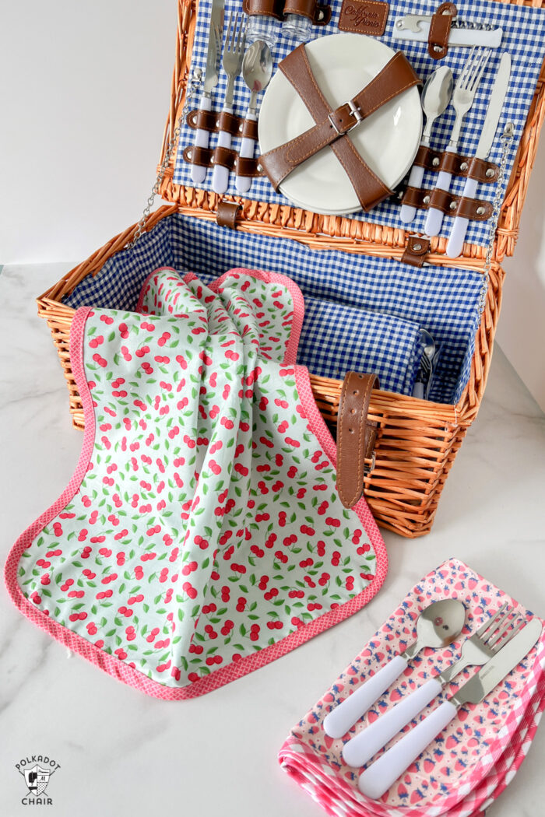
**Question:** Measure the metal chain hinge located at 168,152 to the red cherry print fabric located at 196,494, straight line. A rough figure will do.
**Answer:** The distance is about 42 cm.

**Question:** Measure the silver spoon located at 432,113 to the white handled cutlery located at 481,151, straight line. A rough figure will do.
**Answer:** The distance is about 6 cm.

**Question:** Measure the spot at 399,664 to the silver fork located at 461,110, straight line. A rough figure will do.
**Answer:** The distance is about 53 cm.

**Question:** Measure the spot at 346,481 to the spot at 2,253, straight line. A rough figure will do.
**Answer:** The distance is about 59 cm.

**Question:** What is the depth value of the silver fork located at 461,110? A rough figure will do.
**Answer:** Somewhere near 96 cm.

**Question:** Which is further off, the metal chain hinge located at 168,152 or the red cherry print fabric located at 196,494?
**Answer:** The more distant is the metal chain hinge.

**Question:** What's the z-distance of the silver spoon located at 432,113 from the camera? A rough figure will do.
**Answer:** 96 cm.

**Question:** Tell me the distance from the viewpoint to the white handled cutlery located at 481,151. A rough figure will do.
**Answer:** Depth: 96 cm.

